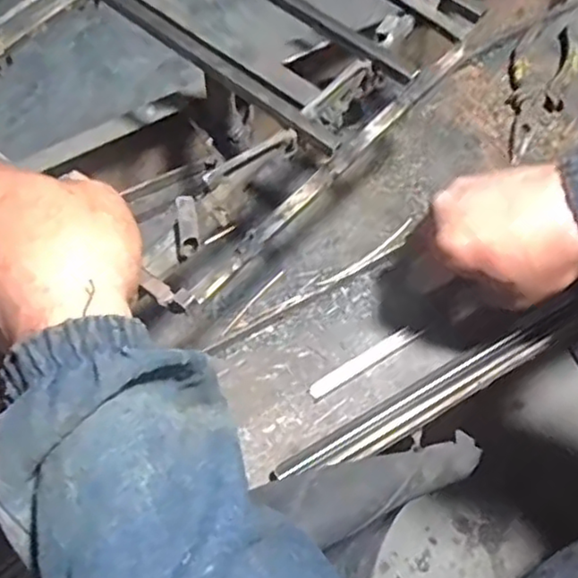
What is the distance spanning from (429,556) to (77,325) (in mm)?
640

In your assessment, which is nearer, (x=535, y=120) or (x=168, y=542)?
(x=168, y=542)

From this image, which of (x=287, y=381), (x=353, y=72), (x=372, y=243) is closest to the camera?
(x=353, y=72)

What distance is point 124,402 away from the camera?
23.9 cm

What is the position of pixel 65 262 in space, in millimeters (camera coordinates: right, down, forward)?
(-87, -10, 264)

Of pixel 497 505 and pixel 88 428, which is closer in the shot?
pixel 88 428

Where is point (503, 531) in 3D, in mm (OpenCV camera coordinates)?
(258, 293, 784)

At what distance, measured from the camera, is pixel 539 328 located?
464mm

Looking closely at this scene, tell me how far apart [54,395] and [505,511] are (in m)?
0.706

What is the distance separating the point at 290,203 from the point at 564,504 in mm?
630

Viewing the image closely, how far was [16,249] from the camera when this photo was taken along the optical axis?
0.873 ft

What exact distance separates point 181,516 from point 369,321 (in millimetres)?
272

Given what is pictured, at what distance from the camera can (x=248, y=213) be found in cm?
52.0

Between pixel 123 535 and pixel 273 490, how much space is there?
152mm

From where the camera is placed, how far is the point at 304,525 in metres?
0.327

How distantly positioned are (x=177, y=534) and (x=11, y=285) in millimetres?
115

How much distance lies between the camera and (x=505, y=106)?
561 mm

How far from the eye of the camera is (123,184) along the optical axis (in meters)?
0.564

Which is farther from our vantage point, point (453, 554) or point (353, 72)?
point (453, 554)

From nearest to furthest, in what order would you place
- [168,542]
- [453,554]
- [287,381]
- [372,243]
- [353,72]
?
1. [168,542]
2. [353,72]
3. [287,381]
4. [372,243]
5. [453,554]

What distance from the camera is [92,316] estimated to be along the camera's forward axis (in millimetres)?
254

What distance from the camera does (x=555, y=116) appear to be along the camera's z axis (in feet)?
1.819

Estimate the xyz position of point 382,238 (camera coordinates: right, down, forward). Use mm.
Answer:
(72, -38, 511)
